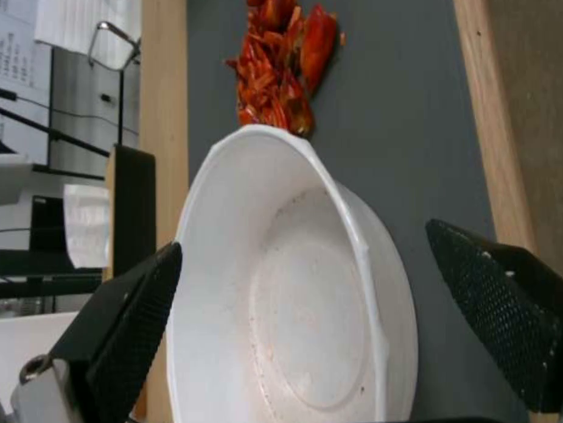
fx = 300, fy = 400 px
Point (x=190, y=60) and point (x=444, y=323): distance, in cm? ~49 cm
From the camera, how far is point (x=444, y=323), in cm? 21 cm.
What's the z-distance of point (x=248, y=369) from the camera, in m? I'd estimate 0.33 m.
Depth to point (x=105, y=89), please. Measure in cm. It's 241 cm away.
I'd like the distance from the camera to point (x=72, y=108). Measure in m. The camera is 2.21 m from point (x=72, y=108).
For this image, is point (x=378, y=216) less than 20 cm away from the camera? no
